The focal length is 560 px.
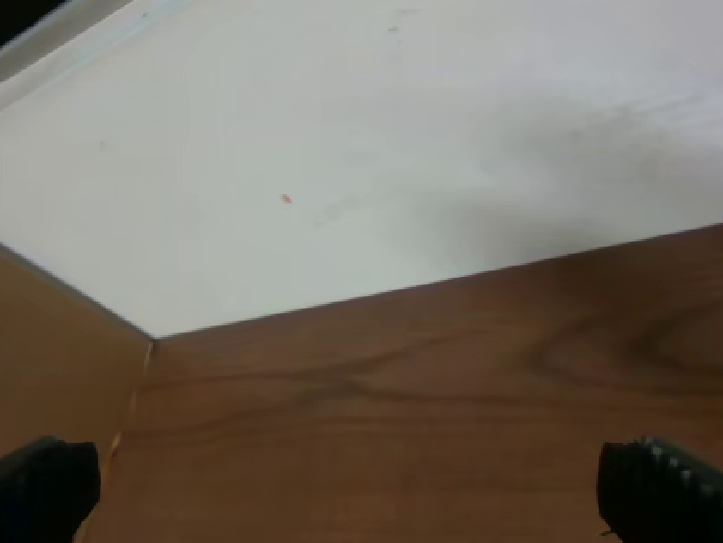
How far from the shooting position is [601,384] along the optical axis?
0.444 meters

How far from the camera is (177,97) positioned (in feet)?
1.381

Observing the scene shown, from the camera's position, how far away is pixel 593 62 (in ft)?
1.184

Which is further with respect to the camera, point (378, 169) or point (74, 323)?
point (74, 323)

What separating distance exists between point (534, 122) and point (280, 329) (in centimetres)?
38.2

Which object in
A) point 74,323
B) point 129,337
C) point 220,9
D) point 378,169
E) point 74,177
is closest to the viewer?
point 220,9

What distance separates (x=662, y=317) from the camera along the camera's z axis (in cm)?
45.0

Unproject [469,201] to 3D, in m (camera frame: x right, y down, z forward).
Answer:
(0.092, -0.060, 0.480)

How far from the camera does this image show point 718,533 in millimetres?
70

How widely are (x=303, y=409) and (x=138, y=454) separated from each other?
24.0 centimetres

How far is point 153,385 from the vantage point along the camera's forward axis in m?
0.723

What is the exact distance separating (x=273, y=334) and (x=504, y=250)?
0.289m

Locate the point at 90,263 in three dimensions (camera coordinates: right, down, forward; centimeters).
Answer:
(-31.1, -0.9, 63.2)

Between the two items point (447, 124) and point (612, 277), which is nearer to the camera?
point (447, 124)

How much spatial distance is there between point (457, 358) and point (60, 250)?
0.448 metres

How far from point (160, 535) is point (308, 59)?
50.2 cm

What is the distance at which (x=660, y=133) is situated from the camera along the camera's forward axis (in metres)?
0.400

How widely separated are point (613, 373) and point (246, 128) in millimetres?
350

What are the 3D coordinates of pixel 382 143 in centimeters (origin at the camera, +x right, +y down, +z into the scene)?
(1.6, -10.0, 43.7)

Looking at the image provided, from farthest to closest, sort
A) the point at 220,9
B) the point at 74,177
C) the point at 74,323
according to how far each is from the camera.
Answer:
the point at 74,323 → the point at 74,177 → the point at 220,9

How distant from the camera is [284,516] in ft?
1.711

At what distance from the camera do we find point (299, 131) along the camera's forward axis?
0.436 m

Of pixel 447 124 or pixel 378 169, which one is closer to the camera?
pixel 447 124
